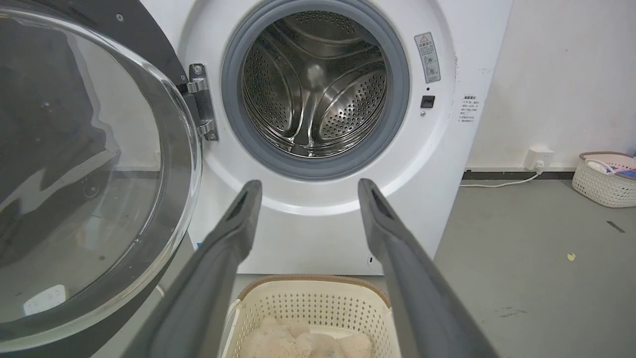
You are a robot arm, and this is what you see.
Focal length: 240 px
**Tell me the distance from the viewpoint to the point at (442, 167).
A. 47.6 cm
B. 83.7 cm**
A. 47.6 cm

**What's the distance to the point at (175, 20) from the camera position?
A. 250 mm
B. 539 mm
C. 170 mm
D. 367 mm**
D. 367 mm

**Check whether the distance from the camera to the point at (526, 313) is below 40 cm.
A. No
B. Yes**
A. No

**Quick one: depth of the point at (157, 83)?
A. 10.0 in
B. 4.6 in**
A. 10.0 in

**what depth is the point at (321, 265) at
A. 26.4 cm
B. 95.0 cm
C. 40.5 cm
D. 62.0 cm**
D. 62.0 cm

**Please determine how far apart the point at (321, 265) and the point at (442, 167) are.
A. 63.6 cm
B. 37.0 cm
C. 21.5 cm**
B. 37.0 cm

